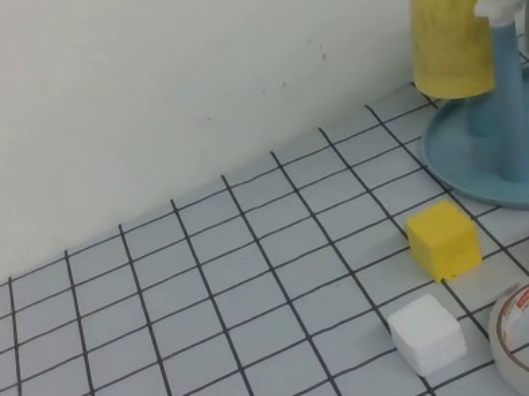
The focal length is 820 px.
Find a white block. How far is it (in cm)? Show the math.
Location: (427, 332)
Edge pixels: (409, 305), (445, 365)
Span in the image = √((445 - 409)² + (365 - 305)²) = 70 px
True span ≈ 4.1 cm
Depth = focal length × true span / span in the image = 820 × 4.1 / 70 = 48.0 cm
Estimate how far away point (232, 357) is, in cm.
53.6
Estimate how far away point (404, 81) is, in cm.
74.4
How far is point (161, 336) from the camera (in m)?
0.57
